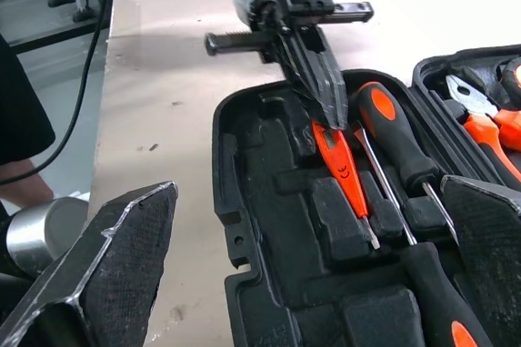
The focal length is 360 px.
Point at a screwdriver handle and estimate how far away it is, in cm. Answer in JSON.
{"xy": [462, 345], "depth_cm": 14.9}
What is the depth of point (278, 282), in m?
0.18
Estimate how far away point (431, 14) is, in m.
0.35
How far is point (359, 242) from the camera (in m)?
0.18
